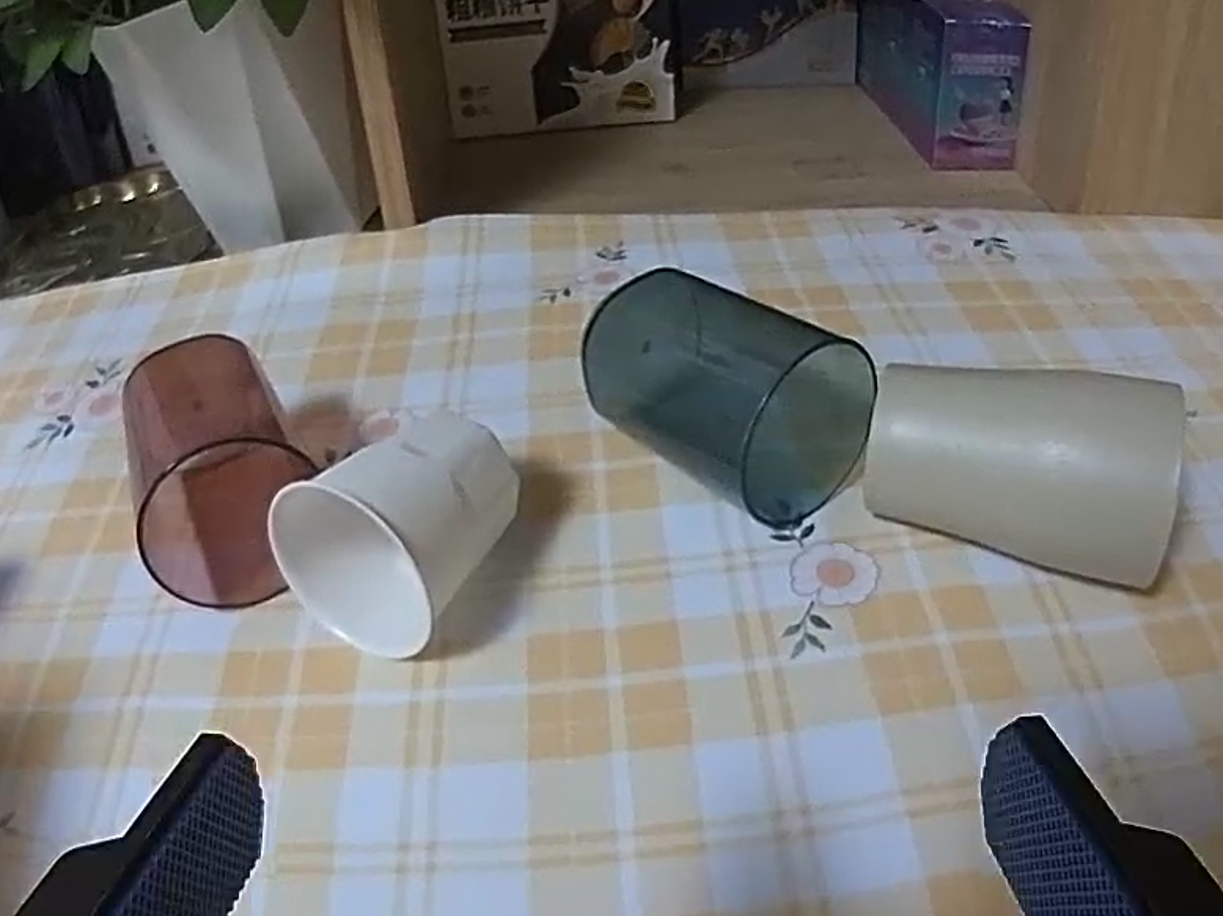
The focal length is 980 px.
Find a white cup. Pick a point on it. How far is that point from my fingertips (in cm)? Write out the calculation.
Where the fingertips would meet: at (620, 759), depth ≈ 12.9 cm
White cup: at (423, 484), depth ≈ 29.3 cm
Ahead = object depth − fingertip depth = 29.3 − 12.9 = 16.4 cm
Right of the fingertips ≈ -5.8 cm
Down from the fingertips ≈ -3.8 cm
Distance = √(ahead² + right² + down²) = √(16.4² + (-5.8)² + (-3.8)²) = 17.8 cm
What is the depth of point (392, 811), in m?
0.266
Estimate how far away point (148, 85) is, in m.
0.466
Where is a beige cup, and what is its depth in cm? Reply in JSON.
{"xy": [1052, 470], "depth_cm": 28.6}
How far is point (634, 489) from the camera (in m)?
0.363
